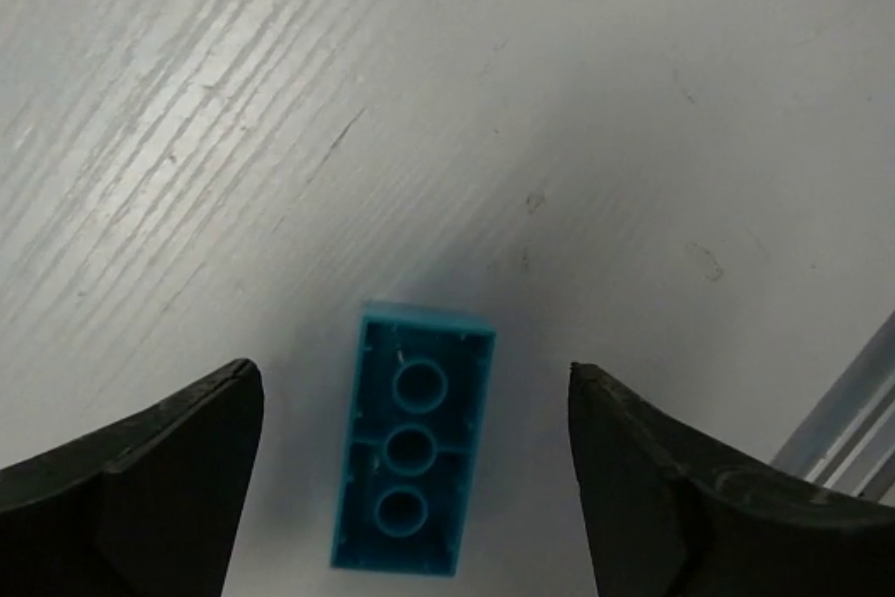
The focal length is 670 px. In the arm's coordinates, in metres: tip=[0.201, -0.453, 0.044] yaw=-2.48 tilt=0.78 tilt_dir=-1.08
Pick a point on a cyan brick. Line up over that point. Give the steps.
Cyan brick: pixel (410, 439)
Where the gripper would land: (408, 369)
Gap right in the image ≈ 0.001 m
Gap up in the image ≈ -0.018 m
Image right, in the arm's axes = (cos(yaw), sin(yaw)) = (cos(-2.48), sin(-2.48)) = (-0.789, -0.614)
Image up, in the arm's axes = (-sin(yaw), cos(yaw)) = (0.614, -0.789)
Move = gap right * image right + gap up * image up = 0.001 * (-0.789, -0.614) + (-0.018) * (0.614, -0.789) = (-0.012, 0.014) m
Target = tip + move = (0.201, -0.453) + (-0.012, 0.014) = (0.189, -0.439) m
Distance to move = sqrt((-0.012)^2 + 0.014^2) = 0.018 m
Lined up before moving (within 0.02 m)? 0.018 < 0.02, so yes
